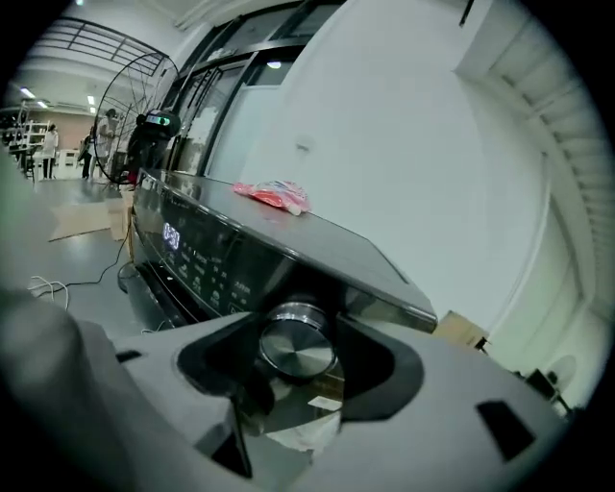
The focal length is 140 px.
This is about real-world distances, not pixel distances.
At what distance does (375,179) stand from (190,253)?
868mm

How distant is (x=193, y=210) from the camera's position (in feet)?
0.41

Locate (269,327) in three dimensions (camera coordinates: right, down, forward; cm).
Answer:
(-2.4, 6.3, 10.0)

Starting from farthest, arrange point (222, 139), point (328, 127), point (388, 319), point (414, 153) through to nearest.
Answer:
point (222, 139), point (328, 127), point (414, 153), point (388, 319)

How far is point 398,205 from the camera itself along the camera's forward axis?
69.6 centimetres

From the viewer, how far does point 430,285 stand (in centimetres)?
69.8

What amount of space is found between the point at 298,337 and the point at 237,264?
76mm

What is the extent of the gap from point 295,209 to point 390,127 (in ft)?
2.81

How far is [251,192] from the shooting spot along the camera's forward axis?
31.3 centimetres

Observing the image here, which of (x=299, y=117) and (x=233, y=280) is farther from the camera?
(x=299, y=117)

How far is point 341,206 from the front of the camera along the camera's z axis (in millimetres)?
797

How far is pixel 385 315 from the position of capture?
9.9 centimetres

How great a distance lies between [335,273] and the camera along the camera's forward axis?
0.341 ft

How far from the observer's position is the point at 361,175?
73.2 cm

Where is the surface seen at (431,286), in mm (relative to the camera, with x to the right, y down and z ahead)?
(801, 259, 694)

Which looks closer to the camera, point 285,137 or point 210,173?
point 285,137

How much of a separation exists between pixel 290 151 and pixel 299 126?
0.18 metres

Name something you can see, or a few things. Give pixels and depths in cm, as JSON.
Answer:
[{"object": "lit display", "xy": [171, 234], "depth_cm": 13.3}, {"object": "round metal dial", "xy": [298, 347], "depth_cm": 9.7}]
